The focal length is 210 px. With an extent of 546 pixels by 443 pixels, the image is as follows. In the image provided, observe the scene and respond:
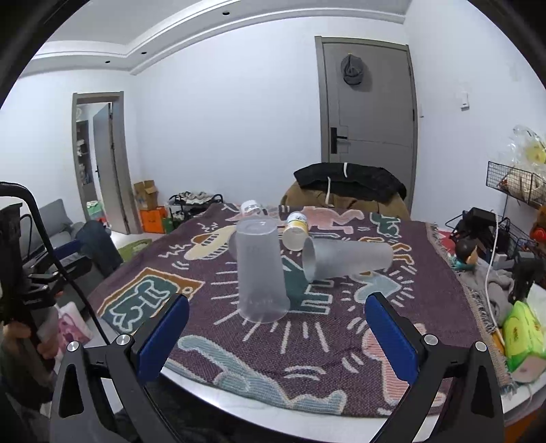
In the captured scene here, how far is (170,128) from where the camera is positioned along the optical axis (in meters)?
2.016

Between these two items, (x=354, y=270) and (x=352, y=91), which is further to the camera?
(x=352, y=91)

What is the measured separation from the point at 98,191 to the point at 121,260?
250.5 cm

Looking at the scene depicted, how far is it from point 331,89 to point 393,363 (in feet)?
6.449

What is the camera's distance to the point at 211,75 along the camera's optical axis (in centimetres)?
164.7

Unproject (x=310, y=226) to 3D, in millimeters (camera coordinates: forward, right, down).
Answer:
(647, 106, -24)

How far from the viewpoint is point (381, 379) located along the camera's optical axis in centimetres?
19.4

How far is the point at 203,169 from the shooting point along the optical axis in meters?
2.135

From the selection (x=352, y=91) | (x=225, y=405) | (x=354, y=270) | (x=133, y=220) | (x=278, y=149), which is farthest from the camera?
(x=133, y=220)

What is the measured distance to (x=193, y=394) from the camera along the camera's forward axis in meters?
0.193

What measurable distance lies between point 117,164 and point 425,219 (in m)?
3.586

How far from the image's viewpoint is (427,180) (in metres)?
1.295

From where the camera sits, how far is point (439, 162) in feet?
3.503

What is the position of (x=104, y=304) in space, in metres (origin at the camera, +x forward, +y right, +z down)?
(0.311, -0.359, 0.147)

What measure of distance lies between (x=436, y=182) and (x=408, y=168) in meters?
0.492

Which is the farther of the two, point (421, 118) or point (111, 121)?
point (111, 121)

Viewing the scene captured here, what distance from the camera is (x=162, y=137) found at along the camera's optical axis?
6.863ft
